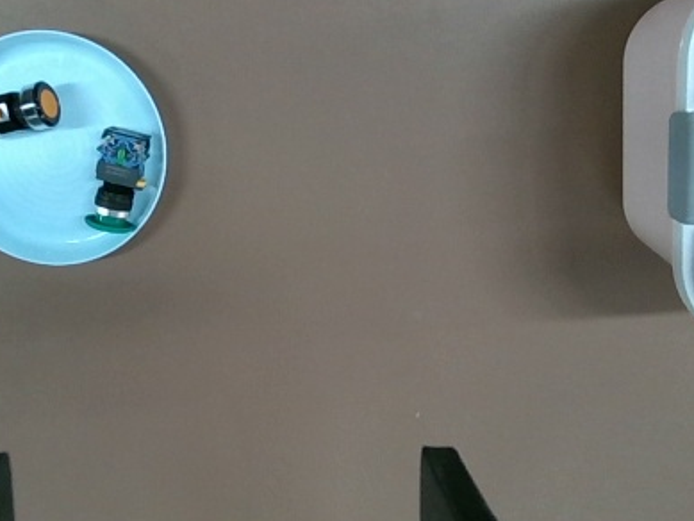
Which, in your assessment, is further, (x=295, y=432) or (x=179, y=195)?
(x=295, y=432)

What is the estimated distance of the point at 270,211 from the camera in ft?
1.83

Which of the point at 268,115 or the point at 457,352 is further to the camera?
the point at 457,352

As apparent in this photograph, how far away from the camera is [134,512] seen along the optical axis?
63.6cm

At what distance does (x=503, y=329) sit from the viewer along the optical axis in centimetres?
60.5

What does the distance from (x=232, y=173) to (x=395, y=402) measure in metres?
0.24

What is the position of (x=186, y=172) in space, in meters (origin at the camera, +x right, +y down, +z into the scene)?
(-0.129, -0.071, 0.542)

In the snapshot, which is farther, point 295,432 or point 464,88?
point 295,432

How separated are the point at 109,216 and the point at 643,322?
44.7cm

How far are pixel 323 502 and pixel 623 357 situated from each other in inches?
11.39

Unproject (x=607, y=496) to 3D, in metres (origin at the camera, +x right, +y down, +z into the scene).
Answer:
(0.228, 0.208, 0.662)

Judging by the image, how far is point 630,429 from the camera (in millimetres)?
642

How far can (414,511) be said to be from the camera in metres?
0.65

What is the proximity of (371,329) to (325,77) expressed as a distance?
21.3 centimetres

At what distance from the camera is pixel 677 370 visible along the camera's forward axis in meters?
0.63

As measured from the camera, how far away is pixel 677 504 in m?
0.67

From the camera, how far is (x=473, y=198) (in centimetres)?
56.7

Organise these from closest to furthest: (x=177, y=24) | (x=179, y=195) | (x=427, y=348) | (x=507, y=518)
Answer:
(x=177, y=24) < (x=179, y=195) < (x=427, y=348) < (x=507, y=518)

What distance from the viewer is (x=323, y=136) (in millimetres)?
542

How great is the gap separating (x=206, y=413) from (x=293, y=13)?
1.137 feet

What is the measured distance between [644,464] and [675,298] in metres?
0.15

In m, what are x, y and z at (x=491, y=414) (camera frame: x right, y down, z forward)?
(0.122, 0.132, 0.629)

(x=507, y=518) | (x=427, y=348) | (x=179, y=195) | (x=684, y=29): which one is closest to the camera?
(x=684, y=29)
